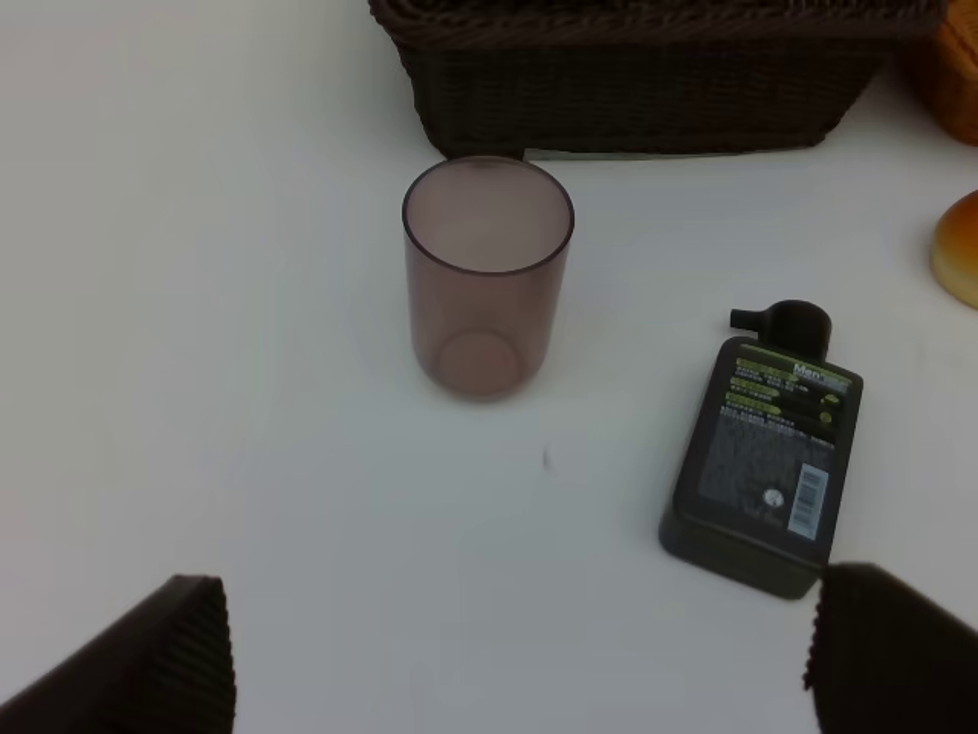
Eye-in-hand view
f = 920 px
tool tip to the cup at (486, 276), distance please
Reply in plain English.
It's 24.0 cm.
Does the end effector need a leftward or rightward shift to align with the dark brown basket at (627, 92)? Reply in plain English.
It's right for the dark brown basket at (627, 92).
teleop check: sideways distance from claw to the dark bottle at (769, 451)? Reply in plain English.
About 11.2 cm to the right, I think.
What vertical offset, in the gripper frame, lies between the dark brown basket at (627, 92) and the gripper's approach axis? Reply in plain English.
Nudge it 2.0 cm up.
